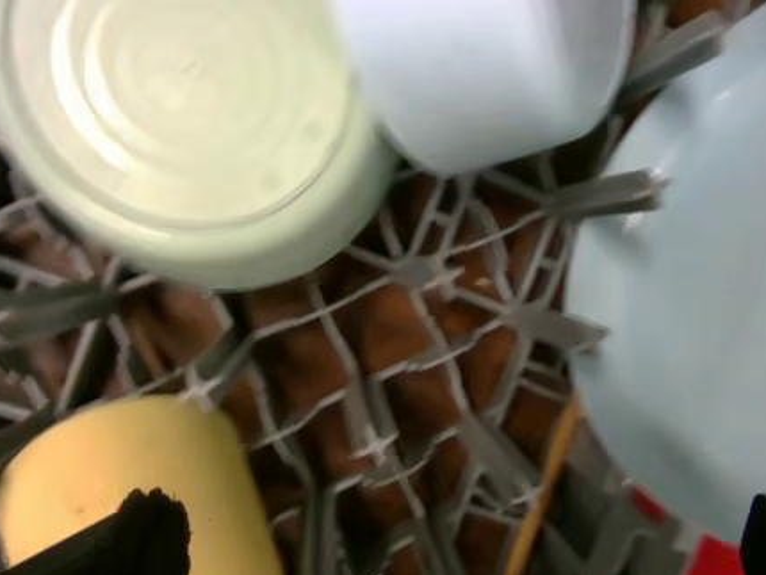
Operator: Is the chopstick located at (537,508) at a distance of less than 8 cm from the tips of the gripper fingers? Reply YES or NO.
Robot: NO
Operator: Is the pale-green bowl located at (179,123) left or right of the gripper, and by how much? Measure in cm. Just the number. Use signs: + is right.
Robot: -7.3
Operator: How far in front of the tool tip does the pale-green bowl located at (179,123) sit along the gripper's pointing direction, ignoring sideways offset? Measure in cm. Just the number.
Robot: 8.4
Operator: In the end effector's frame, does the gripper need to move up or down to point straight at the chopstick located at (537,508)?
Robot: down
